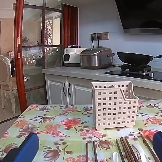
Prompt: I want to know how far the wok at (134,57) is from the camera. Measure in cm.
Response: 99.0

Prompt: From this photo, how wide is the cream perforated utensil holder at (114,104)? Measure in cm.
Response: 15.2

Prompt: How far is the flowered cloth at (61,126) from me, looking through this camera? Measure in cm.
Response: 47.9

